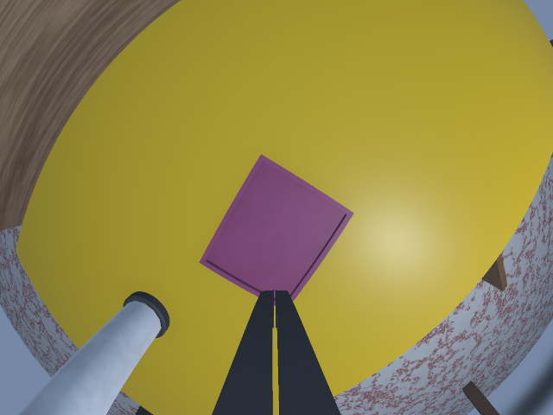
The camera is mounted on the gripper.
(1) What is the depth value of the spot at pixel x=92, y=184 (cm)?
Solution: Approx. 29.9 cm
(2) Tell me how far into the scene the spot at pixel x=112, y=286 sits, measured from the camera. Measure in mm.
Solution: Approx. 323 mm
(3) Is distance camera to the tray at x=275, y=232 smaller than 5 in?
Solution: No
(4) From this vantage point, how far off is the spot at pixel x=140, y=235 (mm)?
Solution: Approx. 309 mm
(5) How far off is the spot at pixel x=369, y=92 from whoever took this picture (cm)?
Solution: Approx. 27.8 cm
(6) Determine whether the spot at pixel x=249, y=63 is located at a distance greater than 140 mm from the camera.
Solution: Yes
